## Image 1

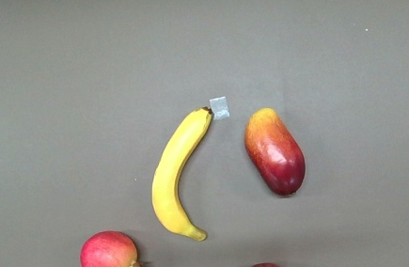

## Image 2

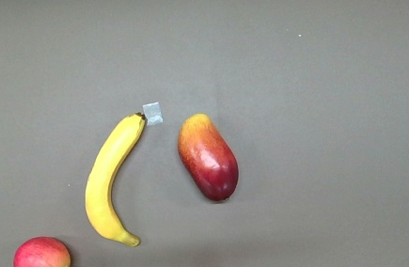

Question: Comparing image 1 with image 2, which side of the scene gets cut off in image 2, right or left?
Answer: Left.

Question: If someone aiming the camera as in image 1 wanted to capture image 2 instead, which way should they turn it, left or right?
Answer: Right.

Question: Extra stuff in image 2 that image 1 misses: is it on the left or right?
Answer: Right.

